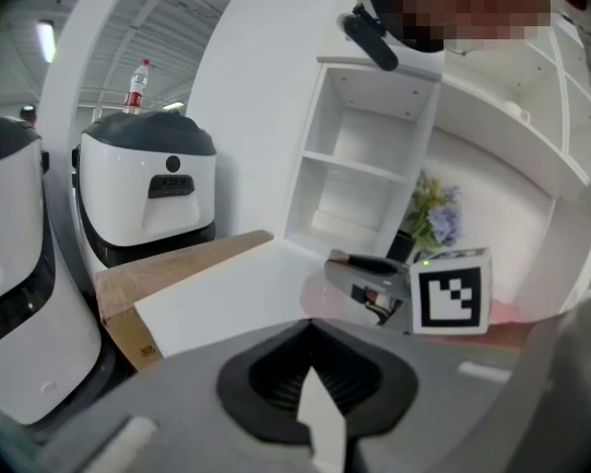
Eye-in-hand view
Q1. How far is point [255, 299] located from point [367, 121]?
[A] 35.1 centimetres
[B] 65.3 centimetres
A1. B

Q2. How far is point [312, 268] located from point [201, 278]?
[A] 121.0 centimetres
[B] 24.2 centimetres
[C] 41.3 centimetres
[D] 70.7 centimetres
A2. B

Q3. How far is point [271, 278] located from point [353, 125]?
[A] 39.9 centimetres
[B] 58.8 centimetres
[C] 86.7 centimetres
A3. B

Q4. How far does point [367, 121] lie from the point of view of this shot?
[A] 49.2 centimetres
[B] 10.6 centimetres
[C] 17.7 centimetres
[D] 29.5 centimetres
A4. A

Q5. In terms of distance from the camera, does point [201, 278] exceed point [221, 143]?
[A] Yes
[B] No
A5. B

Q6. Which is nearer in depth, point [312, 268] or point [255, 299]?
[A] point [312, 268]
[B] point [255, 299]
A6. B

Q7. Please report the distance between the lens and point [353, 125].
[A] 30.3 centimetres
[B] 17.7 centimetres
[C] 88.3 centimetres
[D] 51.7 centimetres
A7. D

